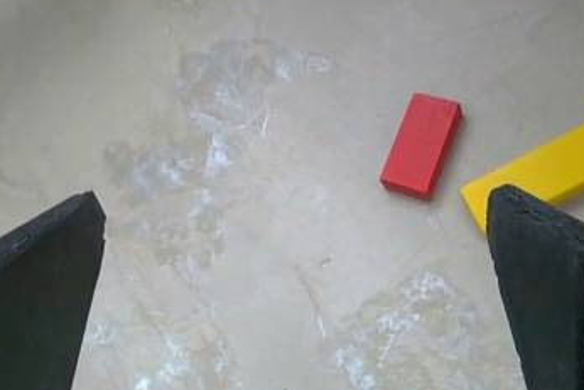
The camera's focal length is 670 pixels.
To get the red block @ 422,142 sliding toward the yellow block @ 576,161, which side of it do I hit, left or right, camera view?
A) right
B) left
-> B
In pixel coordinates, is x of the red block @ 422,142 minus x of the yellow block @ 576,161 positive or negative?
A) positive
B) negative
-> B
